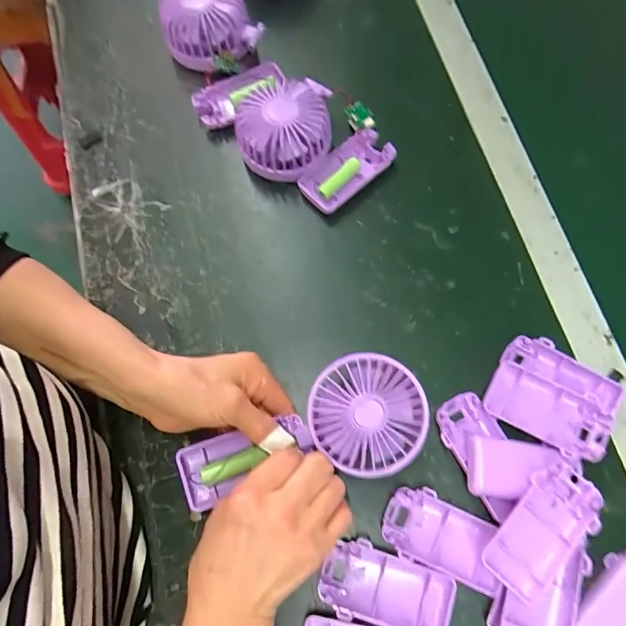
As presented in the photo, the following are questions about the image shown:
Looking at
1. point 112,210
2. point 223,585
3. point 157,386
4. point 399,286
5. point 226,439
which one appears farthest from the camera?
point 112,210

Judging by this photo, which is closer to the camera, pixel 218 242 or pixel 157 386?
pixel 157 386

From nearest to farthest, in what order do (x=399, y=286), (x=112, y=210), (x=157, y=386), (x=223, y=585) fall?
(x=223, y=585), (x=157, y=386), (x=399, y=286), (x=112, y=210)

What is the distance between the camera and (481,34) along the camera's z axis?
0.90 m

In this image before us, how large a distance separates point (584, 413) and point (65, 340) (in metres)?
0.40

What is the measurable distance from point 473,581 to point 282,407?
0.19 m

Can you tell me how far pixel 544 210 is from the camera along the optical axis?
41.0cm

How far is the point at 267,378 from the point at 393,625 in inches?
7.70

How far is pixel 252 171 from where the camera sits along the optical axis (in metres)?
0.43

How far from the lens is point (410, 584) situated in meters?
0.29

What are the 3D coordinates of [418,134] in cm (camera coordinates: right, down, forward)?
(10.8, -17.8, 44.9)

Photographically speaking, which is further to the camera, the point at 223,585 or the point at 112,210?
the point at 112,210

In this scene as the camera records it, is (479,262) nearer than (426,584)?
No

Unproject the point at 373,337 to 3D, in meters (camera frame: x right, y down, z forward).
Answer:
(0.054, 0.023, 0.378)

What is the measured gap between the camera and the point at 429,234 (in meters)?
0.40

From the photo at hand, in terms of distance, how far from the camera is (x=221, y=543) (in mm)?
242

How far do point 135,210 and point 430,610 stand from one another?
0.42 metres

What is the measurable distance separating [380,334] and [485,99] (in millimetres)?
279

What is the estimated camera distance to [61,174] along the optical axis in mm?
1322

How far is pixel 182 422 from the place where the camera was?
29.8cm

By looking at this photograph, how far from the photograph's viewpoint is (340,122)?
17.94 inches

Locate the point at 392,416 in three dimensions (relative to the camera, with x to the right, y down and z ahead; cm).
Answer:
(5.8, 7.5, 30.5)

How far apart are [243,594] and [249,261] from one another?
10.49 inches
